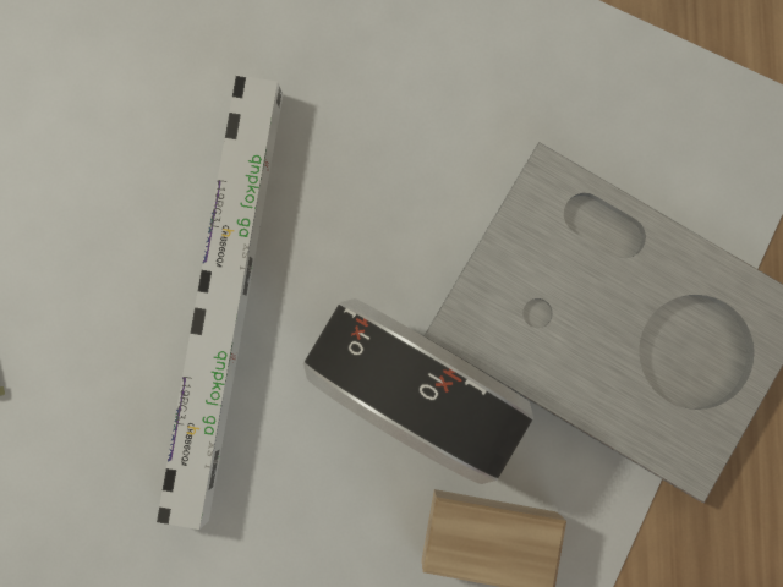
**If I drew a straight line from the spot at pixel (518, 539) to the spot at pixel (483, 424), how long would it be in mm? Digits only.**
71

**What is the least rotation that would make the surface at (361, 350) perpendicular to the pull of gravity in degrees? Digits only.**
37

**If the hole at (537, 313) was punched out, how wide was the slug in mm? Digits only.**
12

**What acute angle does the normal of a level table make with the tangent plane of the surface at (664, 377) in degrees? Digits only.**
90

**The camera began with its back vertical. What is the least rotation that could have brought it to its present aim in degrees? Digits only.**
86

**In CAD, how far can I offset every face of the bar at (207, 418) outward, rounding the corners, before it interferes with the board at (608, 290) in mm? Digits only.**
75

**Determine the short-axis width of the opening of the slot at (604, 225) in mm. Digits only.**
18

